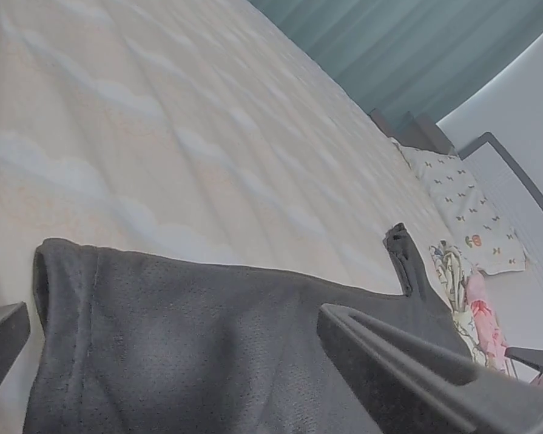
(1) Quick one: depth of point <84, 265>? In mm, please.
Solution: 87 mm
(2) Give the depth of point <111, 360> relative to the camera. In mm, please.
Solution: 86 mm
(3) Please give distance of point <154, 88> from point <346, 400>. In mm, please.
Solution: 234 mm
(4) Estimate the true distance between point <336, 386> and point <84, 265>. In mm, please.
Solution: 155 mm
(5) What's the range from the camera to point <154, 88>? In mm, please.
Solution: 194 mm
(6) is point <336, 386> more distant from the lens than point <47, 352>
Solution: Yes
(7) What's the depth of point <146, 376> in this frame? In mm, please.
Solution: 96 mm
(8) How much is the distance from point <111, 360> to point <47, 352>? In mm, please.
Solution: 20 mm
